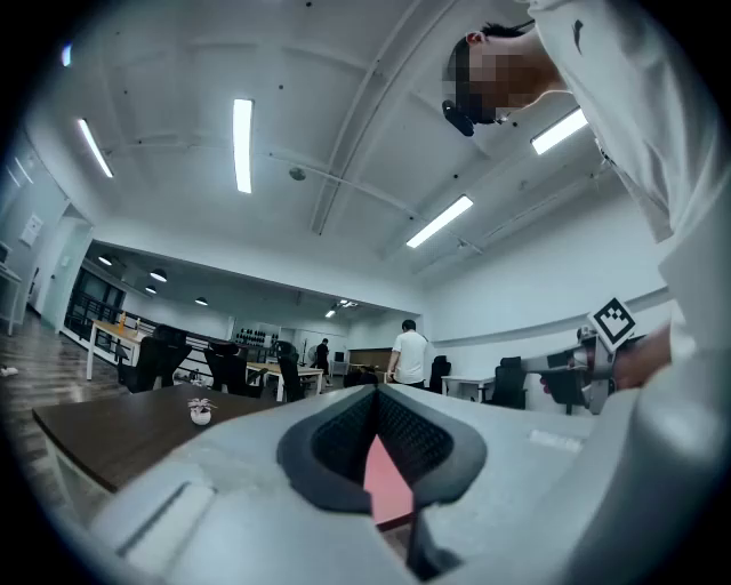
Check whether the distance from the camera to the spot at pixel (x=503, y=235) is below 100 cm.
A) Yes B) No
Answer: B
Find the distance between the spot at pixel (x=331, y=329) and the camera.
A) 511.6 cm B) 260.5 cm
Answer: A
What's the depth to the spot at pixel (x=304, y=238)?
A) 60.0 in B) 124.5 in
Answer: B
